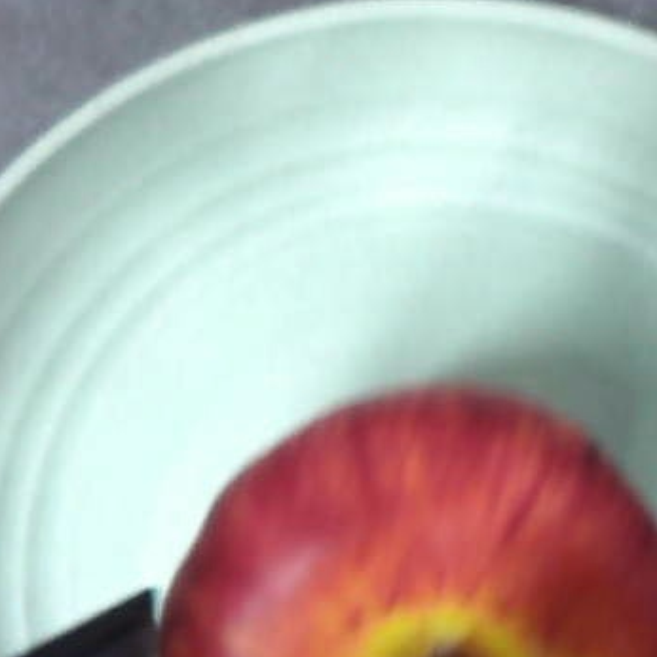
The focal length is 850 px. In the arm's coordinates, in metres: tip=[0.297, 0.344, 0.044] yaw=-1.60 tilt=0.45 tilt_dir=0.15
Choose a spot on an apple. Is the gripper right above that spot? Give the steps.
Apple: at (435, 642)
Spot straight below the gripper: (430, 612)
Error right in the image: about 0.004 m
Error up in the image: about 0.001 m
Image right, in the arm's axes = (cos(yaw), sin(yaw)) = (cos(-1.60), sin(-1.60)) = (-0.029, -1.000)
Image up, in the arm's axes = (-sin(yaw), cos(yaw)) = (1.000, -0.029)
Move = error right * image right + error up * image up = 0.004 * (-0.029, -1.000) + 0.001 * (1.000, -0.029) = (0.001, -0.004) m
Target = tip + move = (0.297, 0.344) + (0.001, -0.004) = (0.298, 0.340) m
Distance to move = sqrt(0.001^2 + (-0.004)^2) = 0.004 m
Lined up (within 0.02 m)? 0.004 < 0.02, so yes
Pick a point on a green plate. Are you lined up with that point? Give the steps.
Green plate: at (435, 244)
Spot straight below the gripper: (430, 612)
Error right in the image: about -0.001 m
Error up in the image: about 0.067 m
Image right, in the arm's axes = (cos(yaw), sin(yaw)) = (cos(-1.60), sin(-1.60)) = (-0.029, -1.000)
Image up, in the arm's axes = (-sin(yaw), cos(yaw)) = (1.000, -0.029)
Move = error right * image right + error up * image up = -0.001 * (-0.029, -1.000) + 0.067 * (1.000, -0.029) = (0.067, -0.001) m
Target = tip + move = (0.297, 0.344) + (0.067, -0.001) = (0.364, 0.343) m
Distance to move = sqrt(0.067^2 + (-0.001)^2) = 0.067 m
Lined up (within 0.02 m)? 0.067 >= 0.02, so no
